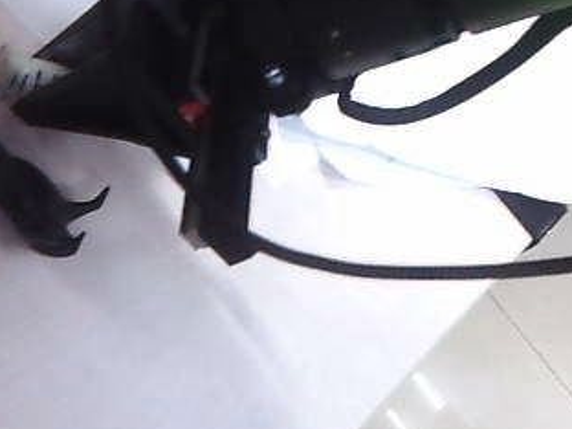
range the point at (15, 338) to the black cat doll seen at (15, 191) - 2 inches
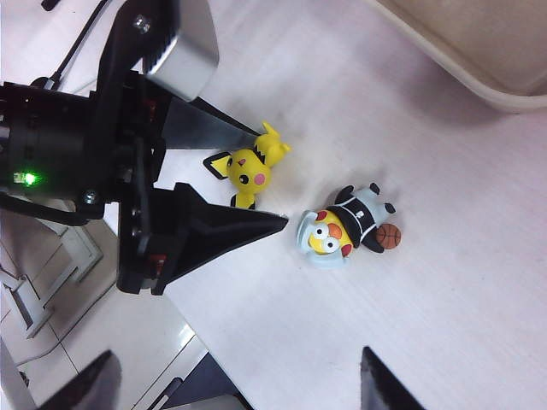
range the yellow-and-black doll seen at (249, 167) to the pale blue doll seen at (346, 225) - 3 inches
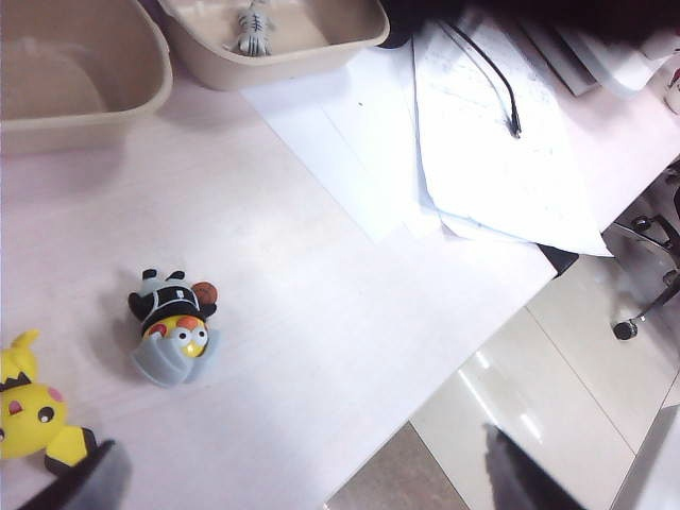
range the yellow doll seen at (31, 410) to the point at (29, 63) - 8 inches
